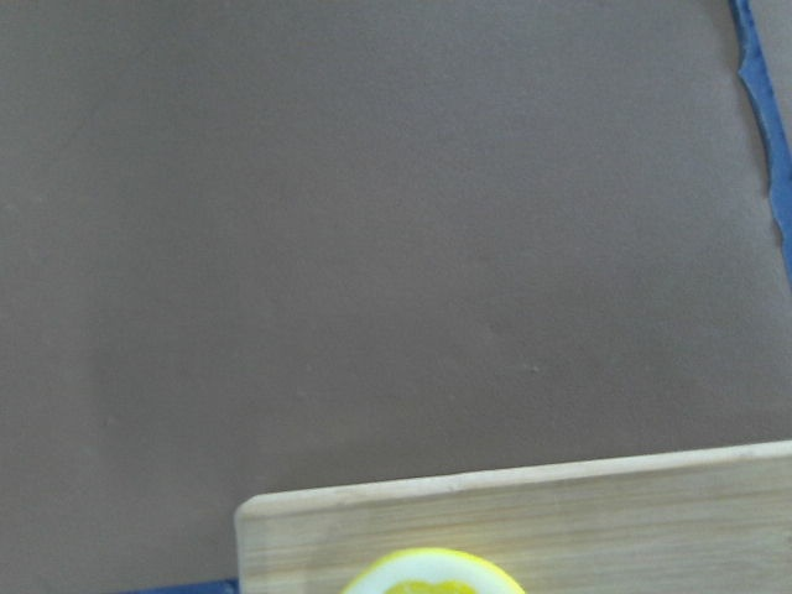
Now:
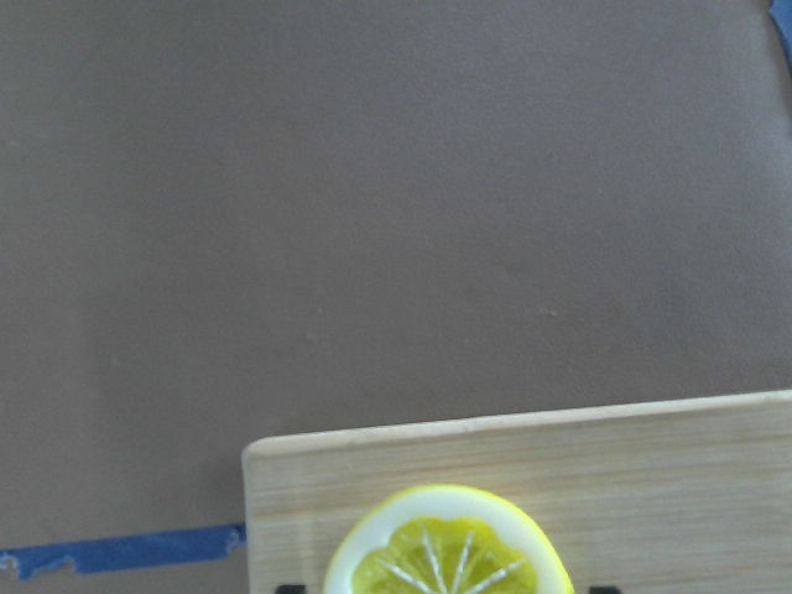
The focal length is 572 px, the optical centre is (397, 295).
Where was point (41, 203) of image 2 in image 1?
[39, 265]
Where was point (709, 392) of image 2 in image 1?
[688, 445]
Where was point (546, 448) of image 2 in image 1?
[529, 507]
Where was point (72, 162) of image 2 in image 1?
[69, 225]
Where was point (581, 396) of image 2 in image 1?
[563, 450]
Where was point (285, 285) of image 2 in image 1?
[275, 343]
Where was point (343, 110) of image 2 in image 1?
[330, 173]
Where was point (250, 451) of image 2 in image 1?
[242, 511]
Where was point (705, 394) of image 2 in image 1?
[684, 447]
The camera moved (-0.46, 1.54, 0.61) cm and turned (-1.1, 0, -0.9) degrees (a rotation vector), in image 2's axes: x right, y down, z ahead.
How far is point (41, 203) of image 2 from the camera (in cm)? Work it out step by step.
Match in image 1: (39, 265)
Lens distortion: small
Corrected for the turn = (39, 265) rotated by (1.1, 0, 0.9) degrees = (39, 248)
Shift in y = 248 − 203 = 45 px
Pixels from centre = 248 − 295 = -47 px
Depth = (focal length × move down − pixels from centre × move ahead) ÷ shift = (572 × 1.54 − (-47) × 0.61) ÷ 45 = (880.88 − (-28.67)) ÷ 45 = 909.55 ÷ 45 = 20.2 cm
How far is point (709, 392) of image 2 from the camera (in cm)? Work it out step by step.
Match in image 1: (688, 445)
Lens distortion: small
Corrected for the turn = (688, 445) rotated by (1.1, 0, 0.9) degrees = (684, 438)
Shift in y = 438 − 392 = 46 px
Pixels from centre = 438 − 295 = 143 px
Depth = (focal length × move down − pixels from centre × move ahead) ÷ shift = (572 × 1.54 − 143 × 0.61) ÷ 46 = (880.88 − 87.23) ÷ 46 = 793.65 ÷ 46 = 17.3 cm
